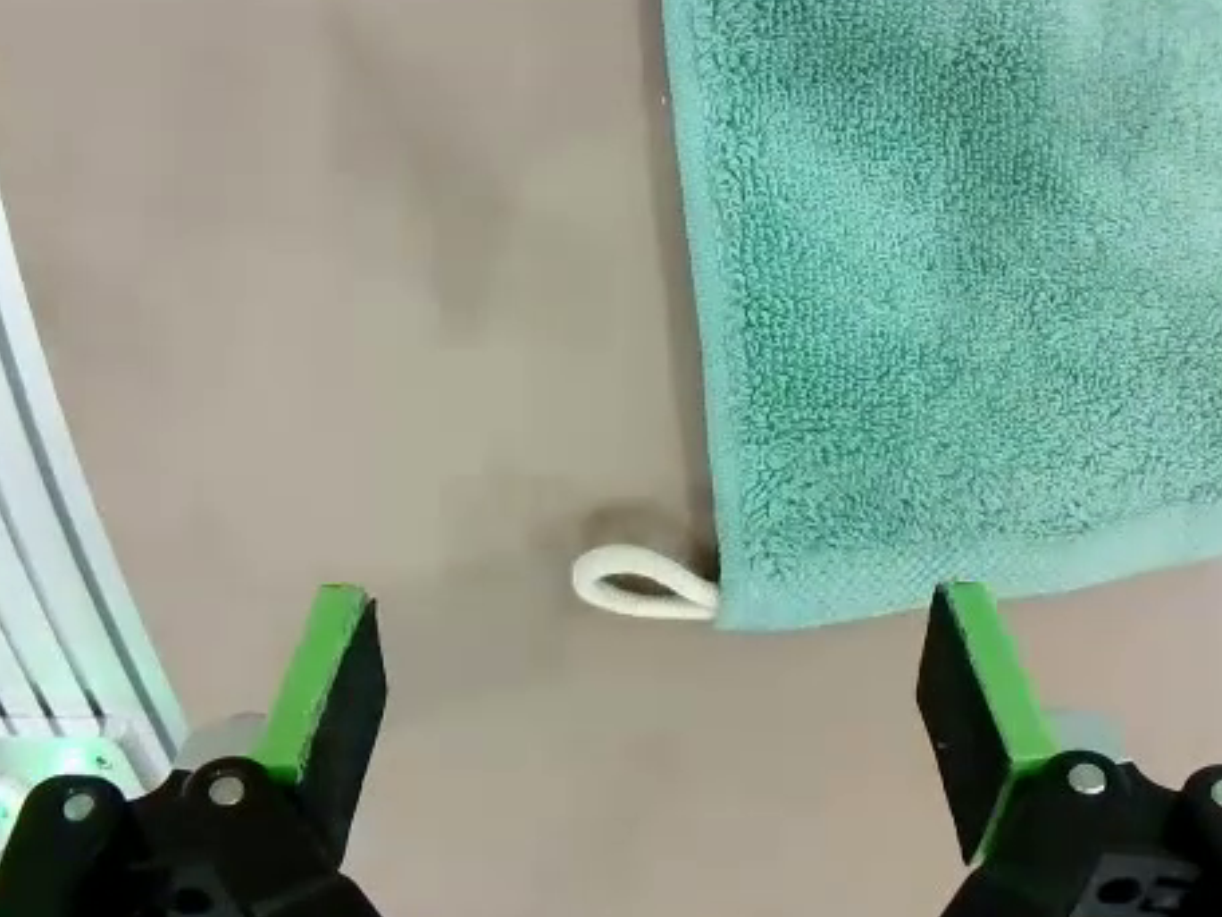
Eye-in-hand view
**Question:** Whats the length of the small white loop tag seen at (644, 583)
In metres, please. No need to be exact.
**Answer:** 0.03 metres

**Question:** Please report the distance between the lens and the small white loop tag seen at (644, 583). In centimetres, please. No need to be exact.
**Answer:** 20 centimetres

